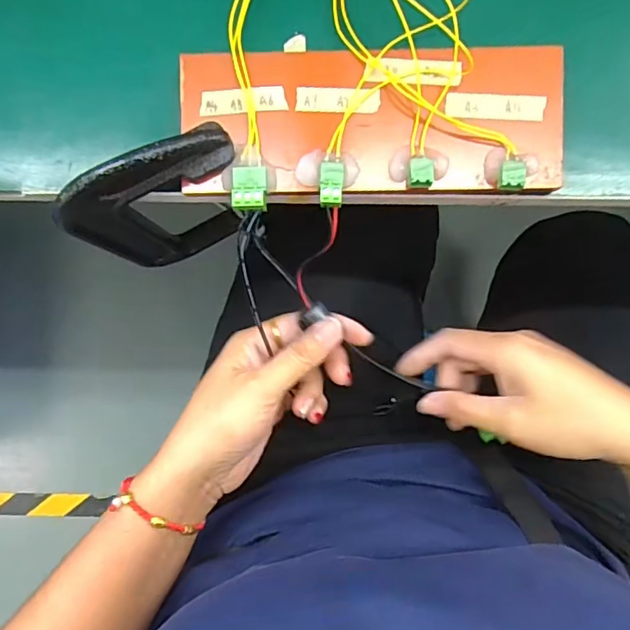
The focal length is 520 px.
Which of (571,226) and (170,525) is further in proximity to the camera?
(571,226)

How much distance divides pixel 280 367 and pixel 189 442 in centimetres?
6.8

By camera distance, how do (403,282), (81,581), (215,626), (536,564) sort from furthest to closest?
1. (403,282)
2. (81,581)
3. (536,564)
4. (215,626)

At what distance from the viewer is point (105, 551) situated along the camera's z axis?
29.9 centimetres

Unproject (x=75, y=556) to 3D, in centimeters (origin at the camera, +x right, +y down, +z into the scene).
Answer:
(-14.0, 14.1, 30.5)

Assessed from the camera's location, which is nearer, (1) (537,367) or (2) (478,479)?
(1) (537,367)

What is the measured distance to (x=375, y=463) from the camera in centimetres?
39.2

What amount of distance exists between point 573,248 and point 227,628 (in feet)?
1.740

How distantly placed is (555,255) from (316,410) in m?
0.375

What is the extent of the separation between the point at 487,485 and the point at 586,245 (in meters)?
0.333

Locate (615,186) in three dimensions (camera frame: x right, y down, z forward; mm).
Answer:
(160, -68, 278)

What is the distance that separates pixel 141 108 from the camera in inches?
12.07

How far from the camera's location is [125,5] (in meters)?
0.338

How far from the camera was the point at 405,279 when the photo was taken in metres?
0.458

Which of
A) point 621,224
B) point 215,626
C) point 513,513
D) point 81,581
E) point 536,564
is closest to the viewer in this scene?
point 215,626

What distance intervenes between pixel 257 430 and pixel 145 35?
25.9cm

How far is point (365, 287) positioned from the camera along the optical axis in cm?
44.8

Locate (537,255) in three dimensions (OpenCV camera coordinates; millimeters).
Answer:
(252, -67, 592)

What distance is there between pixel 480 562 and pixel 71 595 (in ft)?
0.742

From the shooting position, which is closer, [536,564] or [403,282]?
[536,564]

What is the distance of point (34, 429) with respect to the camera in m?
1.078

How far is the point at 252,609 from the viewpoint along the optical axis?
193mm

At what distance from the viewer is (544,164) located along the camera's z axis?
268 mm
